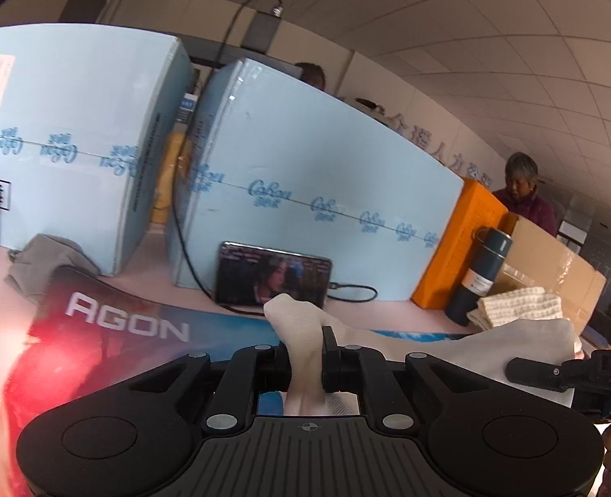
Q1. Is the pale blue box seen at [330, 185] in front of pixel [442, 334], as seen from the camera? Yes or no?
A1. yes

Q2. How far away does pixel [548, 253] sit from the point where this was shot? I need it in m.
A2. ~0.564 m

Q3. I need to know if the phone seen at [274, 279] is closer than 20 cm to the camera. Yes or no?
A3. no

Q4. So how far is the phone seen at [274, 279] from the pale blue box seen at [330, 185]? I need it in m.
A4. ~0.140 m

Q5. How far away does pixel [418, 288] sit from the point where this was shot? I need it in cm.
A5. ~59.4 cm

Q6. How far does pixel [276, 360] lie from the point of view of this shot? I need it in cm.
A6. ~10.0 cm

